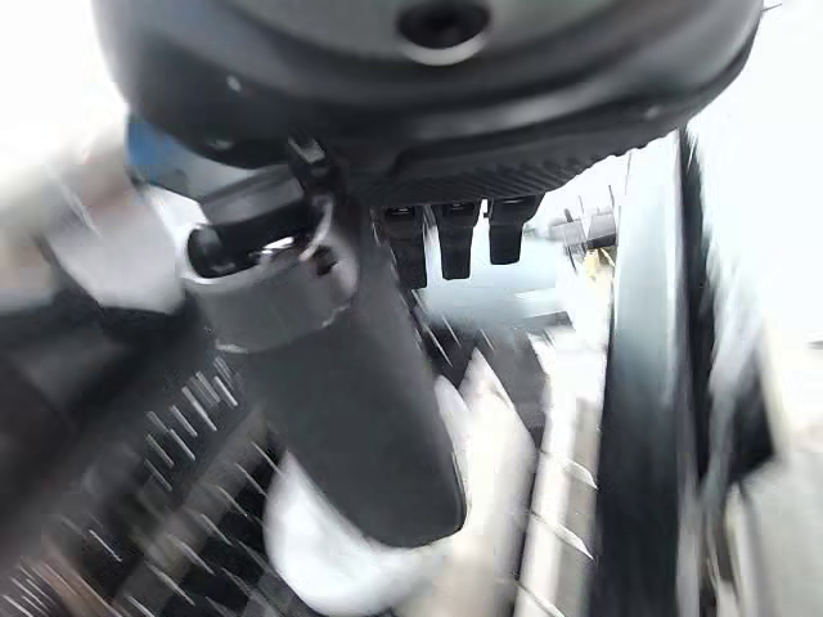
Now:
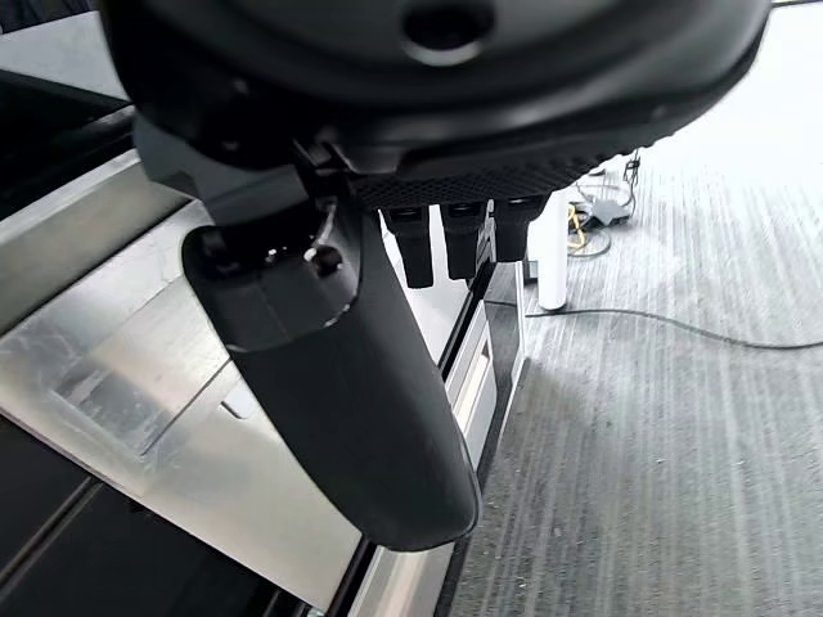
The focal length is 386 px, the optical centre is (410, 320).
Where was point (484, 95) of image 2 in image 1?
on the gripper
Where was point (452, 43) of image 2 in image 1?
on the gripper
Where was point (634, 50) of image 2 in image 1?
on the gripper
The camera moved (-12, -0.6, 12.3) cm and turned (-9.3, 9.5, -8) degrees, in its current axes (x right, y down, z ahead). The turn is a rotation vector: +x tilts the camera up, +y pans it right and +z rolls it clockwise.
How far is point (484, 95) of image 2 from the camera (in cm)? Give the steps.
Same point in image 1: it moves with the camera, so can't triangulate
Depth by eye ~ 4.6 cm
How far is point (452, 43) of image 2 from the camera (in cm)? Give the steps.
Same point in image 1: it moves with the camera, so can't triangulate
Depth by eye ~ 4.2 cm
